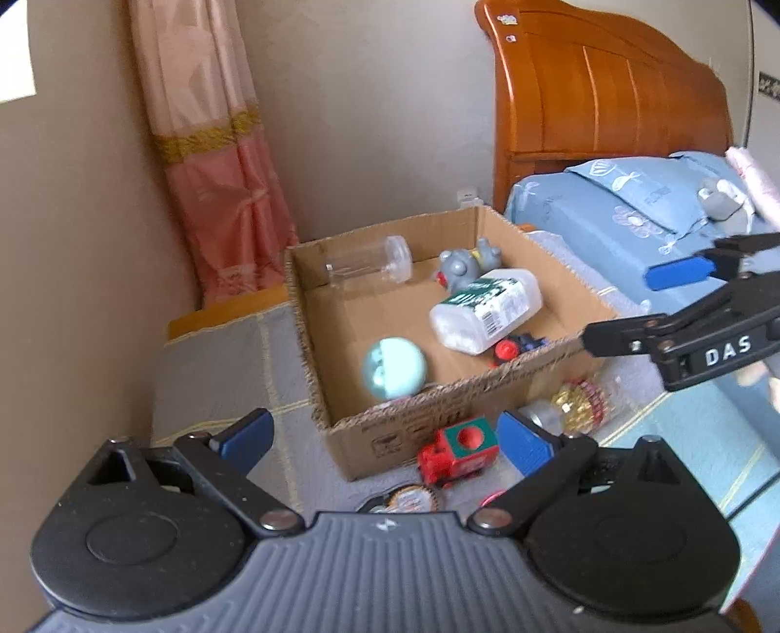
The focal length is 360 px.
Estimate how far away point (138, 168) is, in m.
0.478
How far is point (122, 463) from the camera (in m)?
0.073
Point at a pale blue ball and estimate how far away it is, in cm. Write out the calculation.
Location: (394, 365)
Endpoints: (362, 373), (425, 362)
Apparent span = √((425 - 362)² + (373 - 362)²) = 64 px
Real span ≈ 5.1 cm
Distance = focal length · real span / apparent span = 360 · 5.1 / 64 = 28.7 cm
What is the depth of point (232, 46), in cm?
45.0
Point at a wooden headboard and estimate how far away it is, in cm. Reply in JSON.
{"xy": [586, 84], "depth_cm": 83.5}
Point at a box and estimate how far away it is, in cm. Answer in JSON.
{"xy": [369, 436], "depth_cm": 21.6}
